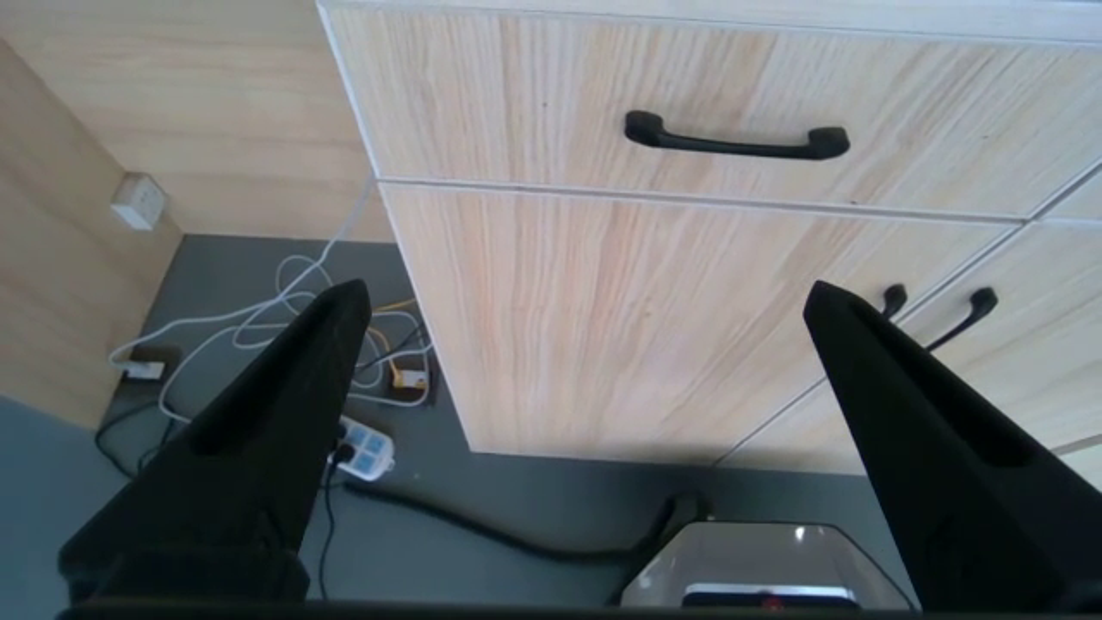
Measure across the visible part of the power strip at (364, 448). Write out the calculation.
Real span: about 8.5 cm
Edge pixels: (351, 476), (373, 429)
Span in the image = sqrt((373 - 351)^2 + (476 - 429)^2) = 52 px
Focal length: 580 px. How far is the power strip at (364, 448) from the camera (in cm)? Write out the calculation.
Depth = focal length * real span / span in the image = 580 * 8.5 / 52 = 94.8 cm
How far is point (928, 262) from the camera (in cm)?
43.8
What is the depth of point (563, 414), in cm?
78.6
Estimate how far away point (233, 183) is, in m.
1.045
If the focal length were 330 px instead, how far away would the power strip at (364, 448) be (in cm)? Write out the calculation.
Depth = focal length * real span / span in the image = 330 * 8.5 / 52 = 53.9 cm
